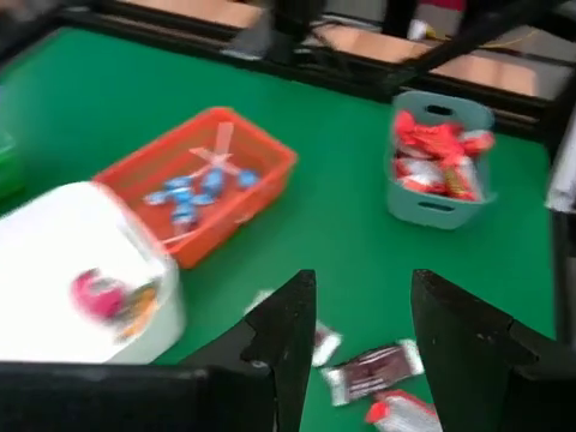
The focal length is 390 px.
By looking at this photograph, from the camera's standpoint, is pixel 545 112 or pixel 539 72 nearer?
pixel 545 112

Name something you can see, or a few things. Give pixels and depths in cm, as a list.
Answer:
- tabletop (84,109): 50.3 cm
- white tray (36,270): 33.0 cm

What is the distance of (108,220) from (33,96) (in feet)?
0.984

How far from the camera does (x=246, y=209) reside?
37.3 cm

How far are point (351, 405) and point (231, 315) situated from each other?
4.86 inches

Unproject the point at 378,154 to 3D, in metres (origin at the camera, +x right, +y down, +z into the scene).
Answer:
(0.109, -0.074, 0.460)

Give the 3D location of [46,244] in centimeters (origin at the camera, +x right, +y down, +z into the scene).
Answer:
(-19.5, 2.3, 32.5)

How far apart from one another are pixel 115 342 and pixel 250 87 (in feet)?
1.187

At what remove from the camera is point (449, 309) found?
7.5 cm

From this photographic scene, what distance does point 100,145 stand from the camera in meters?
0.465

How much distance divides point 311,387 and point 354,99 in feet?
1.217

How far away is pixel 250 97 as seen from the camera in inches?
20.46

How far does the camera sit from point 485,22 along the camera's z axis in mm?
403

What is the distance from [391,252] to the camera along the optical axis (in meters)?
0.378

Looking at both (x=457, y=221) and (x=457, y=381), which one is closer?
(x=457, y=381)

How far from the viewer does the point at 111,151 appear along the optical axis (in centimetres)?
45.9

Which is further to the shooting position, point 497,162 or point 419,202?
point 497,162

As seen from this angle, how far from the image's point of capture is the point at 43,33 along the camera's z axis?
599 millimetres
